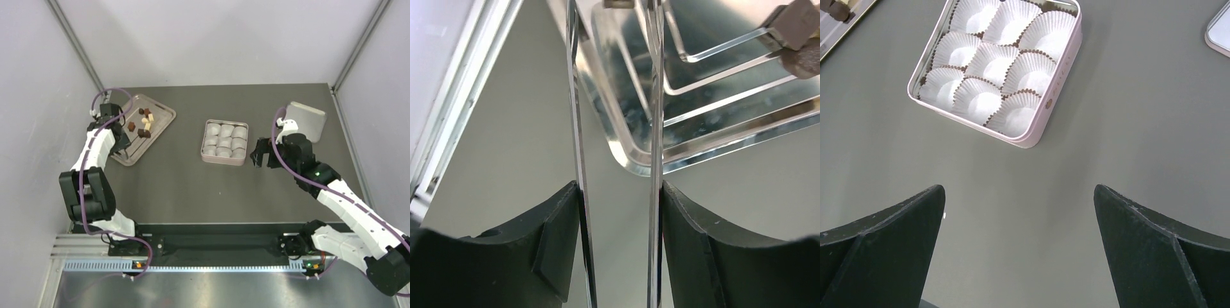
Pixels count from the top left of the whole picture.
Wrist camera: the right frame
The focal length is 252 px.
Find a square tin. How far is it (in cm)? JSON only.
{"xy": [1058, 82], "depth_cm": 30.6}
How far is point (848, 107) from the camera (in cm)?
42.5
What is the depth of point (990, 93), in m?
0.340
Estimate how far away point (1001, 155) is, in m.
0.341
